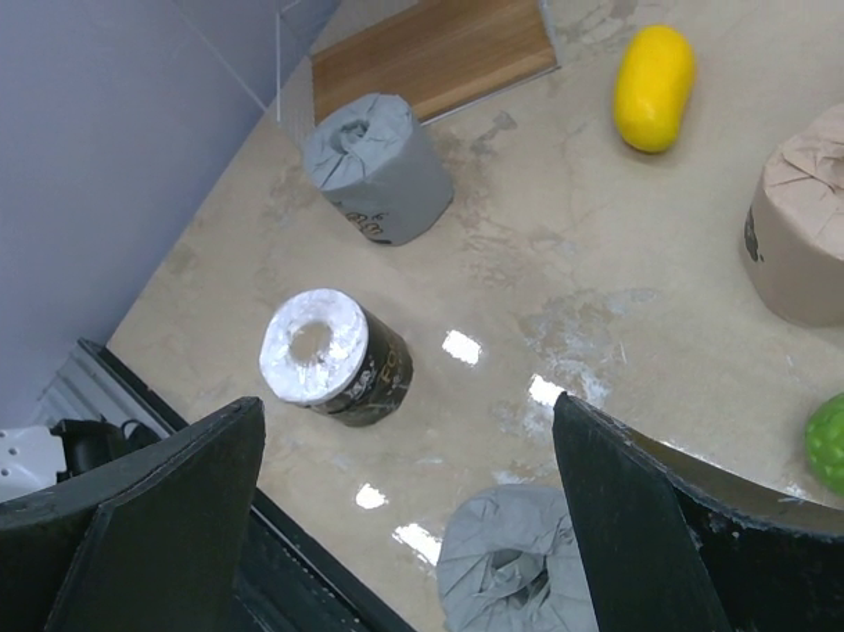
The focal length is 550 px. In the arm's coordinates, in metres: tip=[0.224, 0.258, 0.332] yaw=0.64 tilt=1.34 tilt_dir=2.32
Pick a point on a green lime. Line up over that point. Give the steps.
Green lime: at (823, 435)
Spot straight below the gripper: (549, 506)
Offset right in the image ≈ 0.157 m
Offset up in the image ≈ 0.042 m
Image right, in the arm's axes = (cos(yaw), sin(yaw)) = (cos(0.64), sin(0.64)) = (0.802, 0.597)
Image up, in the arm's axes = (-sin(yaw), cos(yaw)) = (-0.597, 0.802)
Move = offset right * image right + offset up * image up = 0.157 * (0.802, 0.597) + 0.042 * (-0.597, 0.802) = (0.101, 0.127) m
Target = tip + move = (0.224, 0.258) + (0.101, 0.127) = (0.325, 0.385) m
Length of the move = sqrt(0.101^2 + 0.127^2) = 0.162 m
Lined up already (within 0.02 m)? 0.162 >= 0.02, so no
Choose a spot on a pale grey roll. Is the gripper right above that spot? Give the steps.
Pale grey roll: at (370, 158)
Spot straight below the gripper: (549, 506)
Offset right in the image ≈ -0.120 m
Offset up in the image ≈ 0.295 m
Image right, in the arm's axes = (cos(yaw), sin(yaw)) = (cos(0.64), sin(0.64)) = (0.802, 0.597)
Image up, in the arm's axes = (-sin(yaw), cos(yaw)) = (-0.597, 0.802)
Move = offset right * image right + offset up * image up = -0.120 * (0.802, 0.597) + 0.295 * (-0.597, 0.802) = (-0.272, 0.165) m
Target = tip + move = (0.224, 0.258) + (-0.272, 0.165) = (-0.048, 0.423) m
Length of the move = sqrt((-0.272)^2 + 0.165^2) = 0.318 m
Lined up (within 0.02 m)? 0.318 >= 0.02, so no
